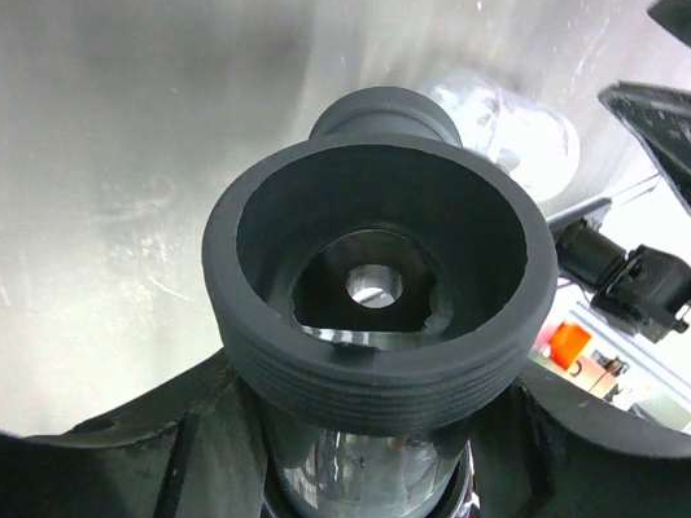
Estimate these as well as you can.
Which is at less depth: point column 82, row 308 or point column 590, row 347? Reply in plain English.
Looking at point column 82, row 308 and point column 590, row 347, what sits nearer the lens is point column 82, row 308.
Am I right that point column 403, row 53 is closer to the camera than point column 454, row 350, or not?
No.
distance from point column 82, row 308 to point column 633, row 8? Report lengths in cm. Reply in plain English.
The distance of point column 82, row 308 from point column 633, row 8 is about 38.9 cm.
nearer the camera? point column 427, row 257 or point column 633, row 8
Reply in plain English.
The nearer to the camera, of point column 427, row 257 and point column 633, row 8, is point column 427, row 257.
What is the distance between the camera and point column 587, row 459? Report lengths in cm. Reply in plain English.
The z-distance from the camera to point column 587, row 459 is 6.1 cm.
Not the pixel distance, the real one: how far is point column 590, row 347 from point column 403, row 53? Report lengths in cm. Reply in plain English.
In the real scene, point column 590, row 347 and point column 403, row 53 are separated by 86.8 cm, point to point.
